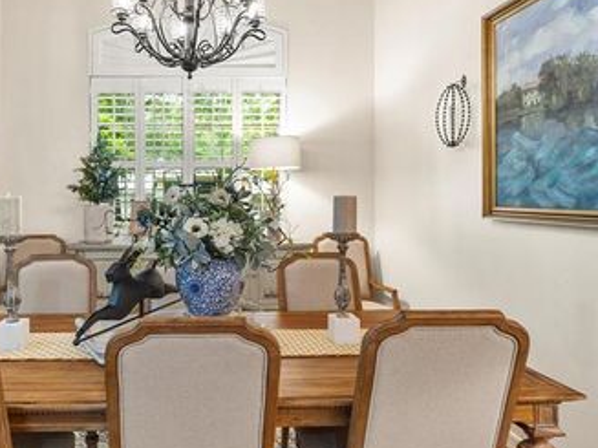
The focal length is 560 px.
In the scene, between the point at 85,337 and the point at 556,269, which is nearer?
the point at 85,337

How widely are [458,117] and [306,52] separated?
164cm

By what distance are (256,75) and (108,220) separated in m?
1.65

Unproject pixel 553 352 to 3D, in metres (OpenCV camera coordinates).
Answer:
(1.04, 0.53, 2.64)

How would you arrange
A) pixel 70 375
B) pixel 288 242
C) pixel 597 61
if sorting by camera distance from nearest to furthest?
1. pixel 70 375
2. pixel 597 61
3. pixel 288 242

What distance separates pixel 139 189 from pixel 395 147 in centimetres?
198

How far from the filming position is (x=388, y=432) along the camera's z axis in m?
1.58

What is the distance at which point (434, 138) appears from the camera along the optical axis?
3.73m

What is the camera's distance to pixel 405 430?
62.6 inches

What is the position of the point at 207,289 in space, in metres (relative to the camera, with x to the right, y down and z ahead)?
(-0.32, 0.23, 1.91)

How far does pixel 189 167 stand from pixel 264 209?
2366 millimetres

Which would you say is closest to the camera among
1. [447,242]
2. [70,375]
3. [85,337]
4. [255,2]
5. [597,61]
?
[70,375]

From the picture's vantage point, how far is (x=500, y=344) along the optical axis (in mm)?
1540

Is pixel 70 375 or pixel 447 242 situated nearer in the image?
pixel 70 375

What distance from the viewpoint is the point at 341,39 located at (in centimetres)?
461

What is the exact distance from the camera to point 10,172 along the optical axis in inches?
161

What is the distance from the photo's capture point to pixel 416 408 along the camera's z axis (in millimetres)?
1568

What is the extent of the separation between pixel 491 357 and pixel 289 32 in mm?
3554

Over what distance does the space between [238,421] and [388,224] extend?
10.3 feet

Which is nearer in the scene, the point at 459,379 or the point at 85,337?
the point at 459,379

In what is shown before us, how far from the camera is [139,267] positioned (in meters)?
1.88

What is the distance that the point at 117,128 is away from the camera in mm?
4254

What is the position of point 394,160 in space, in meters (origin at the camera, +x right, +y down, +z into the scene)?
(0.67, -0.48, 4.34)
